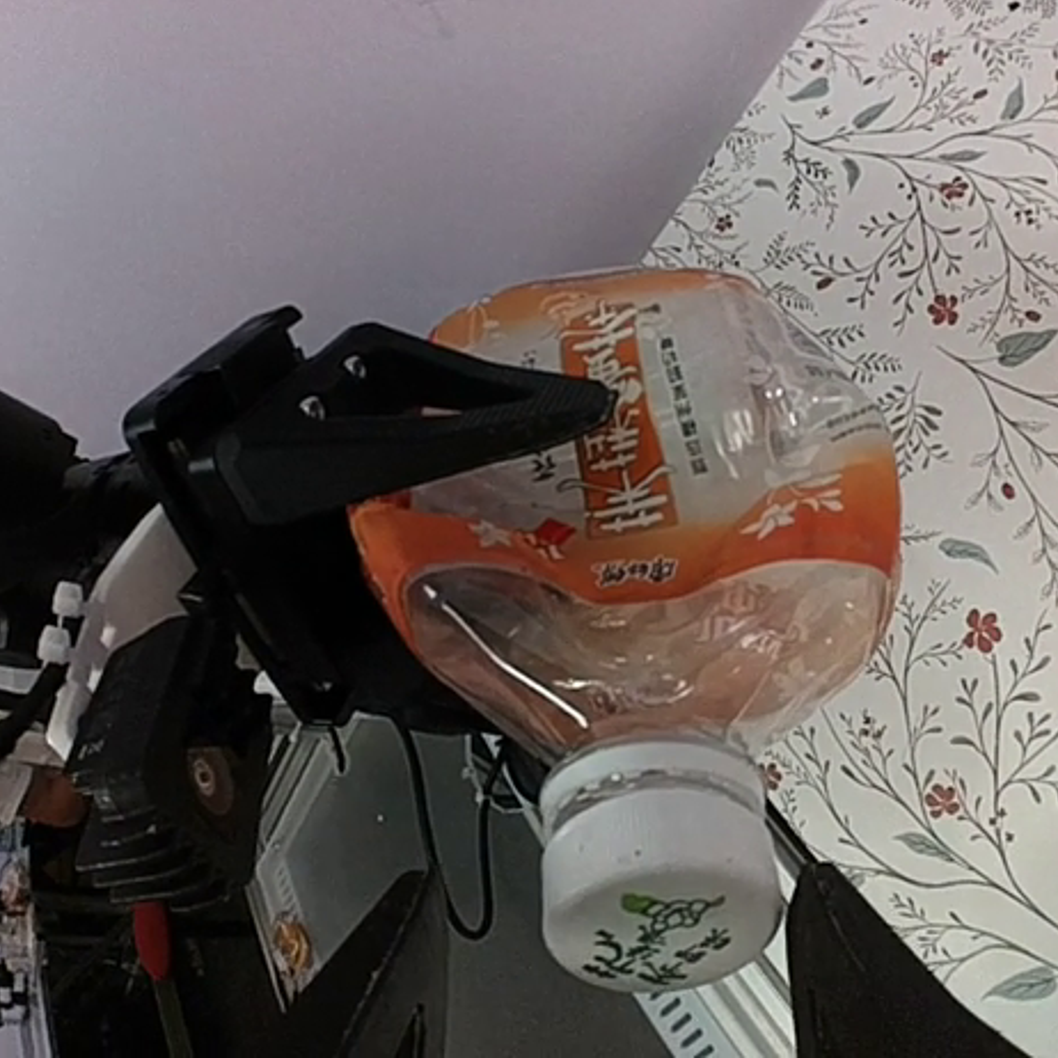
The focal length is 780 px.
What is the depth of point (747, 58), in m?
0.542
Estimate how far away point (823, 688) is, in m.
0.137
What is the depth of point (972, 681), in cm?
31.2
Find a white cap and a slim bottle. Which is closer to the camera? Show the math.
White cap: pixel (660, 885), depth ≈ 8.1 cm
Slim bottle: pixel (644, 594), depth ≈ 14.0 cm
Compare the depths: 8.1 < 14.0
Closer to the camera: white cap
